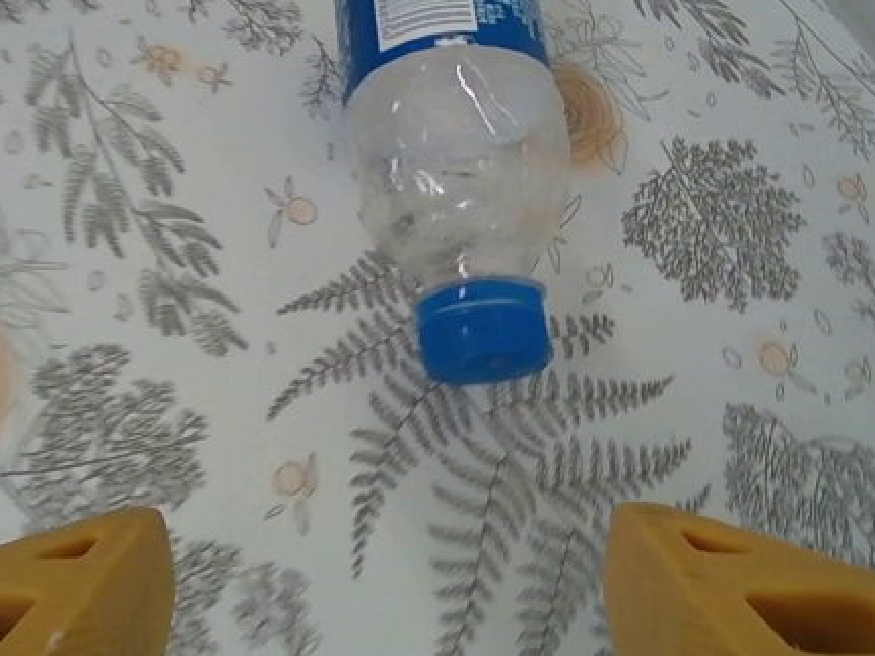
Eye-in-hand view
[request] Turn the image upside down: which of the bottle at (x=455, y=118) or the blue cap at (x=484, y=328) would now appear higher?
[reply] the blue cap
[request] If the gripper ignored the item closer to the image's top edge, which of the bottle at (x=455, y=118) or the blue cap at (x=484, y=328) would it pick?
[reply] the blue cap
